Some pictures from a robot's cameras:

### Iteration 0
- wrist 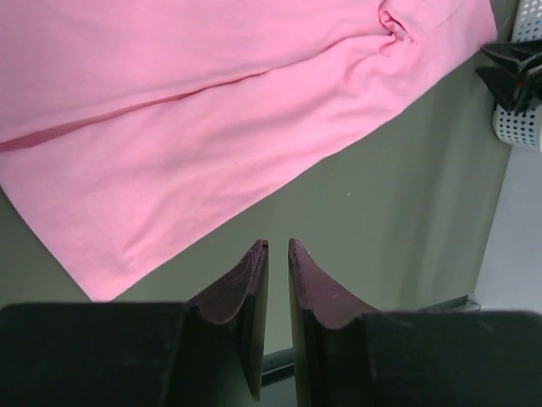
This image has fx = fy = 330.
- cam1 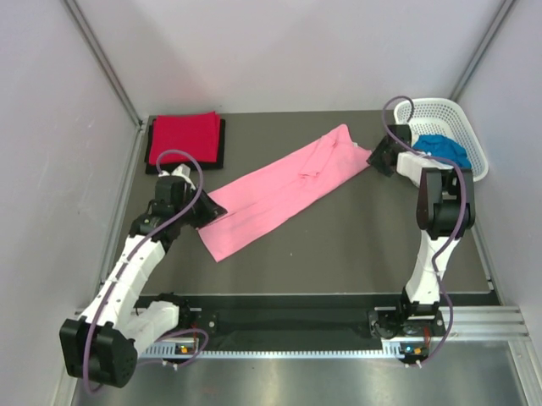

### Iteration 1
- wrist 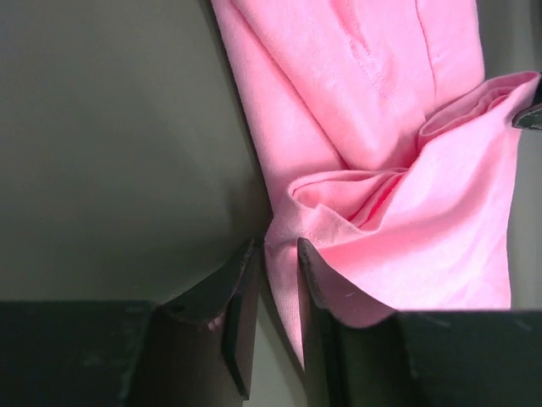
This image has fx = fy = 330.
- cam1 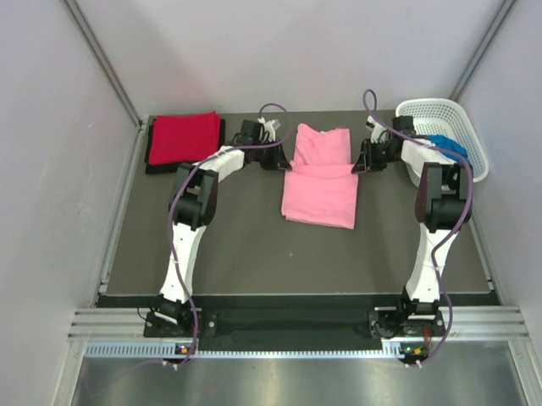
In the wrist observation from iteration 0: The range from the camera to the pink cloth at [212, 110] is 0.27 m.
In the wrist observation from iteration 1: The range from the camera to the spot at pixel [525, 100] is 0.24 m.
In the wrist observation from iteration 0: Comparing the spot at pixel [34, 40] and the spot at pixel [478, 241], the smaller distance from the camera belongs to the spot at pixel [34, 40].
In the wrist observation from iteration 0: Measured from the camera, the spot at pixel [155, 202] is 0.26 m away.
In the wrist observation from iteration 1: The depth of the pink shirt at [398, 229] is 0.19 m.
